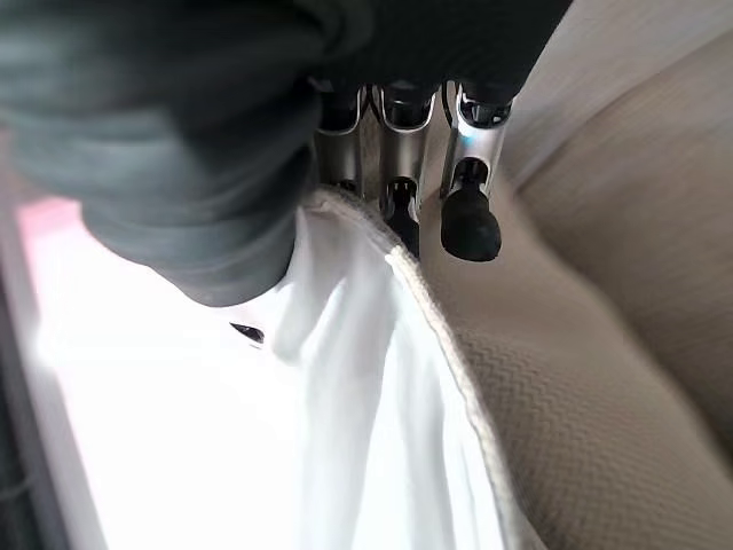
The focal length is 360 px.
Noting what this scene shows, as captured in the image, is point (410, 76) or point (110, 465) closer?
point (410, 76)

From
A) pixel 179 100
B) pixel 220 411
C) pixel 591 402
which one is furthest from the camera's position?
pixel 220 411

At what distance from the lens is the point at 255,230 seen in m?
0.075

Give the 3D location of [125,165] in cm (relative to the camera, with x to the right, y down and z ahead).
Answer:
(-3.4, -1.9, 5.5)

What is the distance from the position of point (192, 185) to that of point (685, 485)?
136 millimetres

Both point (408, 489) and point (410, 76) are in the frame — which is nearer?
point (410, 76)

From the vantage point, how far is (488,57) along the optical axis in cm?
6.7

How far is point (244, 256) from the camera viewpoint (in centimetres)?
8.1

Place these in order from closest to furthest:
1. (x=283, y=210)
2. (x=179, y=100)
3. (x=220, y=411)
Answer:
1. (x=179, y=100)
2. (x=283, y=210)
3. (x=220, y=411)

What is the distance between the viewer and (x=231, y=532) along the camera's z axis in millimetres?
179

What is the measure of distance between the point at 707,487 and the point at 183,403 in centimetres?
20.9

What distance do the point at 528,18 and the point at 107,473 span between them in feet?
0.822

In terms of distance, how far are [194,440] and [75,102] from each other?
0.580ft

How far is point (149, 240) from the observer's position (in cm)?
7.3

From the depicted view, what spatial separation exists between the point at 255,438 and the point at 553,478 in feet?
0.479

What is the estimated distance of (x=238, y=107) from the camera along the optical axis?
0.175 ft

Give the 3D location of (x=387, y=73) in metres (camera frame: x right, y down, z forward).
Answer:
(0.007, -0.040, 0.067)

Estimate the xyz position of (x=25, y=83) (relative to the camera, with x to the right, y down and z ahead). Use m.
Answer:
(-0.040, -0.026, 0.044)

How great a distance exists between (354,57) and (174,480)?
20.0cm

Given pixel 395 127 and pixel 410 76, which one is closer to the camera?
pixel 410 76

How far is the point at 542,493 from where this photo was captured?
0.079m

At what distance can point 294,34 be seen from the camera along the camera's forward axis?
0.051 m

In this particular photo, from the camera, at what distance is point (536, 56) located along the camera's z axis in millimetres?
68
